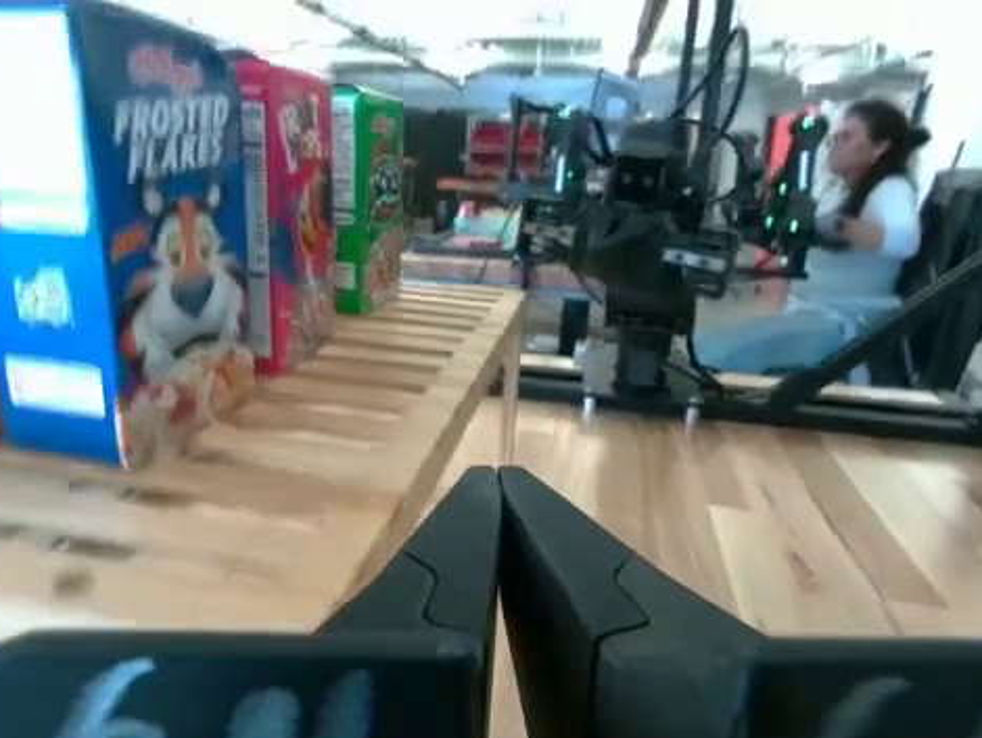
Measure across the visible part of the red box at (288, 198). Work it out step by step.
Physical size: about 12.0 cm
Opposite edges: (281, 67), (298, 363)
Apparent size = sqrt((298 - 281)^2 + (363 - 67)^2) = 296 px
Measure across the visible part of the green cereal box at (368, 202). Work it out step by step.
Physical size: about 12.0 cm
Opposite edges: (366, 90), (370, 309)
Apparent size = sqrt((370 - 366)^2 + (309 - 90)^2) = 219 px
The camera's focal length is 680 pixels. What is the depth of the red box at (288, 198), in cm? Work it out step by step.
Depth = focal length * physical size / apparent size = 680 * 12.0 / 296 = 27.6 cm
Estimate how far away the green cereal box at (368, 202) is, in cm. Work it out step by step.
Depth = focal length * physical size / apparent size = 680 * 12.0 / 219 = 37.3 cm
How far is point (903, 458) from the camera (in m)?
0.646
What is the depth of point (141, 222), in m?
0.184
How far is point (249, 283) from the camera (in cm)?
26.8
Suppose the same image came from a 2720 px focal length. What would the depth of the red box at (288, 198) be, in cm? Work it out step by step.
Depth = focal length * physical size / apparent size = 2720 * 12.0 / 296 = 110.3 cm
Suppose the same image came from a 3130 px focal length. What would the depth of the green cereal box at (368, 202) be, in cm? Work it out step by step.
Depth = focal length * physical size / apparent size = 3130 * 12.0 / 219 = 171.5 cm
